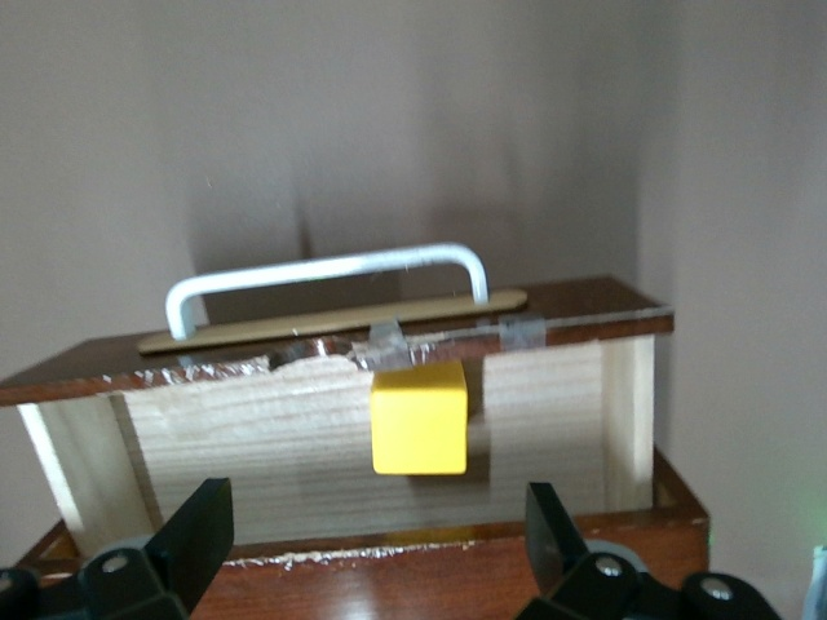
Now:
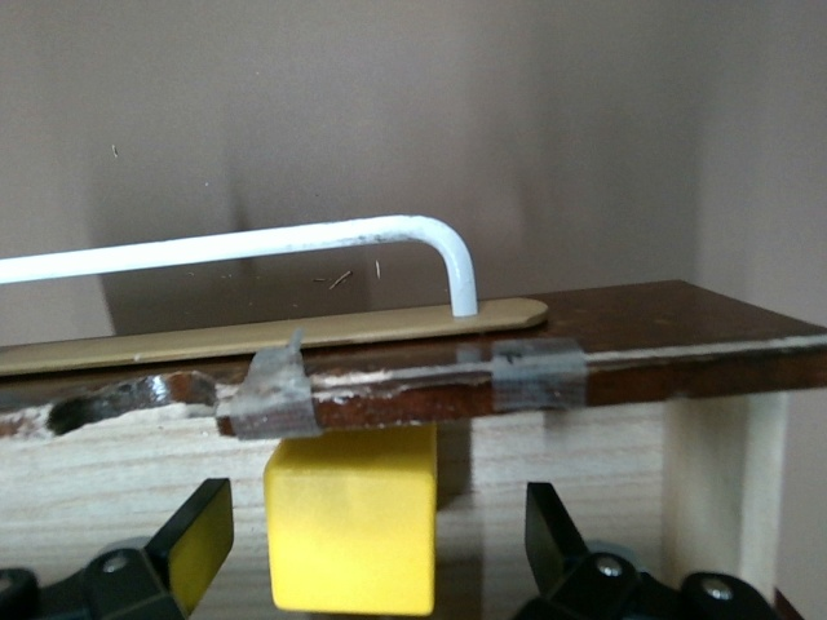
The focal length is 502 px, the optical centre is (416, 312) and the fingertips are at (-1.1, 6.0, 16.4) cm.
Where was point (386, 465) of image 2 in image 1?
[439, 387]
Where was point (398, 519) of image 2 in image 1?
[447, 417]
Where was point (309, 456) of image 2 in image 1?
[395, 383]
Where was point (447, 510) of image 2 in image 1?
[468, 423]
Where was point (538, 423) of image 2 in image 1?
[523, 366]
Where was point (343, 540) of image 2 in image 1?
[415, 429]
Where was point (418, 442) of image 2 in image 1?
[455, 375]
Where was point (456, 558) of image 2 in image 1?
[475, 454]
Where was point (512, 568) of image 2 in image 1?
[508, 460]
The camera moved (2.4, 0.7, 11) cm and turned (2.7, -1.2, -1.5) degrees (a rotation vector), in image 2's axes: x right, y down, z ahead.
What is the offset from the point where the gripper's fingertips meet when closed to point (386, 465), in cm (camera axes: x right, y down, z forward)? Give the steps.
In image 1: (439, 387)
Lens distortion: small
Corrected for the turn = (439, 387) rotated by (-2.7, 1.2, 1.5) degrees = (447, 412)
Disparity in x = 447 − 386 = 61 px
Pixels from centre = 447 − 416 = 31 px
Depth = (focal length × move right − pixels from centre × move ahead) ÷ disparity = (502 × 2.4 − 31 × 11) ÷ 61 = (1204.8 − 341) ÷ 61 = 863.8 ÷ 61 = 14.2 cm
Right of the camera = (x − centre x) × depth ÷ focal length = (386 − 416) × 14.2 ÷ 502 = -0.8 cm
Down from the camera = (y − centre y) × depth ÷ focal length = (465 − 312) × 14.2 ÷ 502 = 4.3 cm
Offset = (right, down, depth) − fingertips = (-0.8, 4.3, 14.2) − (-1.1, 6.0, 16.4) = (0.3, -1.7, -2.2) cm
Would the fingertips close on that exact spot? no
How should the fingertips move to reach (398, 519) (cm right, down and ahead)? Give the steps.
In image 1: (447, 417)
Lens distortion: small
Corrected for the turn = (447, 417) rotated by (-2.7, 1.2, 1.5) degrees = (455, 443)
Disparity in y = 443 − 519 = -76 px
Pixels from centre = 443 − 312 = 131 px
Depth = (focal length × move down − pixels from centre × move ahead) ÷ disparity = (502 × 0.7 − 131 × 11) ÷ (-76) = (351.4 − 1441) ÷ (-76) = -1089.6 ÷ (-76) = 14.3 cm
Right of the camera = (x − centre x) × depth ÷ focal length = (398 − 416) × 14.3 ÷ 502 = -0.5 cm
Down from the camera = (y − centre y) × depth ÷ focal length = (519 − 312) × 14.3 ÷ 502 = 5.9 cm
Offset = (right, down, depth) − fingertips = (-0.5, 5.9, 14.3) − (-1.1, 6.0, 16.4) = (0.6, -0.1, -2.1) cm
Would the fingertips close on that exact spot? yes
